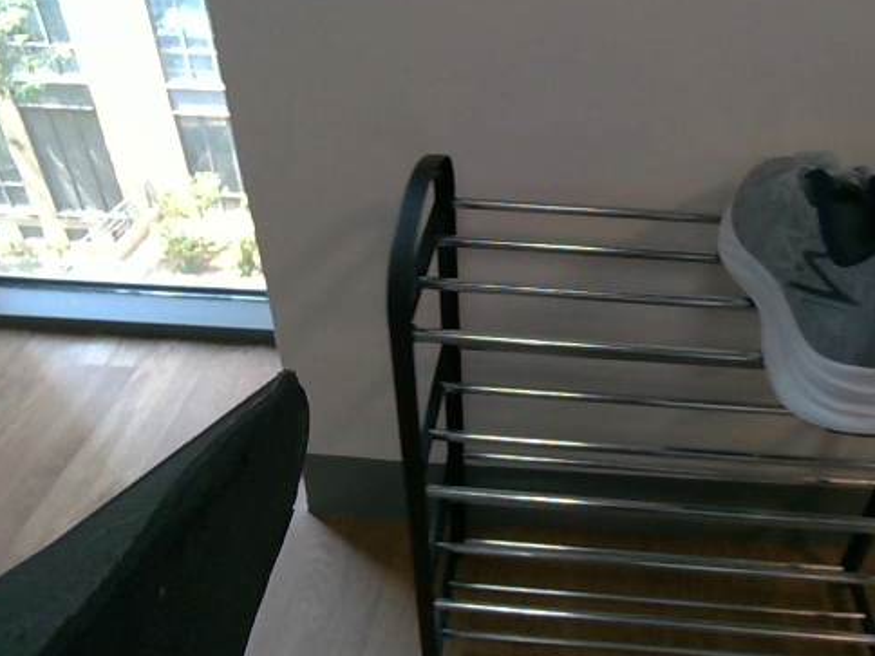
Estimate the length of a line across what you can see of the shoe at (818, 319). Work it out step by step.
True span: about 13.8 cm
Edges: (799, 416), (847, 173)
Apparent span = sqrt((847 - 799)^2 + (416 - 173)^2) = 248 px
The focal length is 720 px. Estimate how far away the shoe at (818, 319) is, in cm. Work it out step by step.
Distance from the camera = focal length * true span / apparent span = 720 * 13.8 / 248 = 40.1 cm
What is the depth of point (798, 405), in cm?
38.4
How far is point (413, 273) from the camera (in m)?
0.402
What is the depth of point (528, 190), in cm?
58.2
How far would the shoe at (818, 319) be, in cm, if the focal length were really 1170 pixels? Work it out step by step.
Distance from the camera = focal length * true span / apparent span = 1170 * 13.8 / 248 = 65.1 cm
